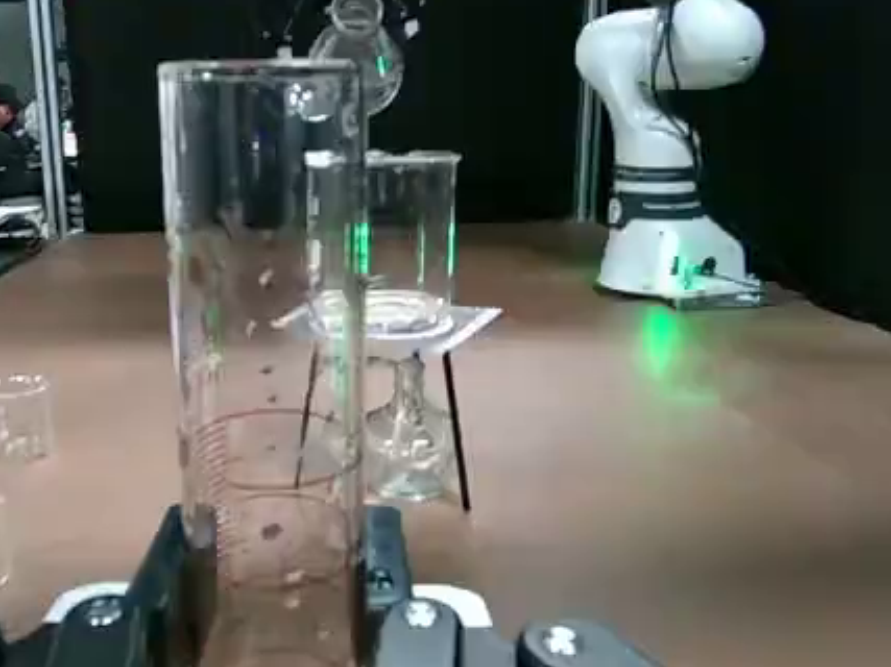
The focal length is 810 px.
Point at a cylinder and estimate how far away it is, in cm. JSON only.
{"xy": [263, 246], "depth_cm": 11.9}
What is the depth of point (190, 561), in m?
0.133
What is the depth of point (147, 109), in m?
1.675
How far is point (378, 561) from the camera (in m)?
0.126
